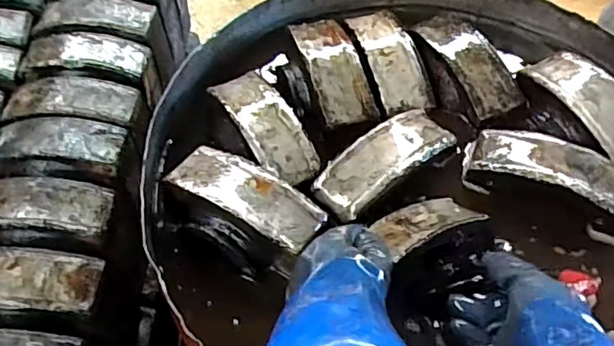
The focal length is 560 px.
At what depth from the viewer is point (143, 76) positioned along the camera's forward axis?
722 millimetres

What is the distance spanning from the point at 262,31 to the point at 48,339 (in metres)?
0.425

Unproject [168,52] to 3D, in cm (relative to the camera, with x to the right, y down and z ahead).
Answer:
(-20.5, -17.8, 83.6)

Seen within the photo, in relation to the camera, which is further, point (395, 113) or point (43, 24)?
point (43, 24)

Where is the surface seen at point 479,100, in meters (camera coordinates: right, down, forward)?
(0.189, -0.079, 0.618)

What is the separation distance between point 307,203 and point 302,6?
310 millimetres

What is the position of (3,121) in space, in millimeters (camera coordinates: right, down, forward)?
(-366, -62, 681)

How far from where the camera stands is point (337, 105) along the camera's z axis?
24.21 inches

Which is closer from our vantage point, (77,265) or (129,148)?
(77,265)

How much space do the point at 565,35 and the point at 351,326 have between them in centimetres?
50.1

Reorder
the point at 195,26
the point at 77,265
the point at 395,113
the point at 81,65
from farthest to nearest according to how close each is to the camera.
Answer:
the point at 195,26 → the point at 81,65 → the point at 395,113 → the point at 77,265

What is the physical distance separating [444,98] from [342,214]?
0.651 ft

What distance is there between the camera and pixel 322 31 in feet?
2.199

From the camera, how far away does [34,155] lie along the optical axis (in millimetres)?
620

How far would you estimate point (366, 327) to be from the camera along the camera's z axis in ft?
1.201

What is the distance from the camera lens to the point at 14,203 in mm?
591

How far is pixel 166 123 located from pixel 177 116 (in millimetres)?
23

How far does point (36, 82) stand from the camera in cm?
71.0

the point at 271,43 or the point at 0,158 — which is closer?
the point at 0,158

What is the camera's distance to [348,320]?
375mm

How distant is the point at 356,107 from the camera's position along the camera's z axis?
0.617 meters

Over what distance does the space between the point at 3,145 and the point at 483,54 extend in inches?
21.94

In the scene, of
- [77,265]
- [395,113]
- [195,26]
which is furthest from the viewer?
[195,26]
